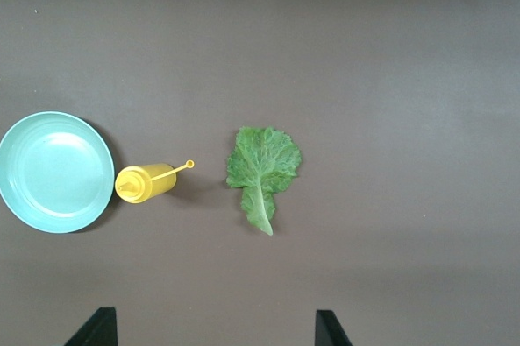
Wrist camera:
Moving 40 cm along the pointing direction, do the gripper's fingertips undershoot the yellow squeeze bottle? Reply YES or NO. Answer: NO
Which side should the yellow squeeze bottle be moved toward, right or left in this photo, to come in line with the gripper? Answer: right
Horizontally in the frame, is the hand to the right or left of the leaf? Answer: left
